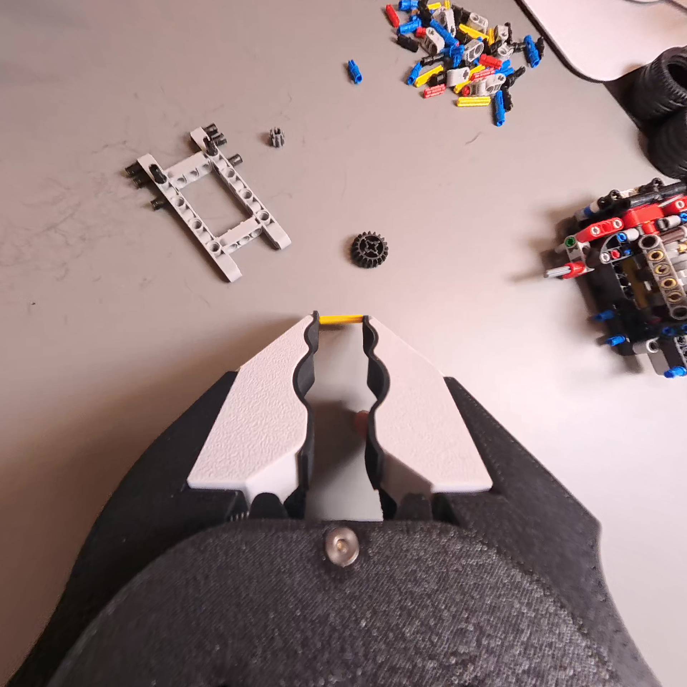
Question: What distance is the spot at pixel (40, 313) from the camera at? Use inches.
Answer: Roughly 5.7 inches.

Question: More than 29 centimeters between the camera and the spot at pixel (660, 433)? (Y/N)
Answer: N.

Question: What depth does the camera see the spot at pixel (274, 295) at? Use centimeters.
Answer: Roughly 16.2 centimeters.

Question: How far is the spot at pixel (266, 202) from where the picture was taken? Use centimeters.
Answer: Roughly 17.0 centimeters.

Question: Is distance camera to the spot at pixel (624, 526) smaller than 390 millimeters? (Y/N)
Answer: Y.

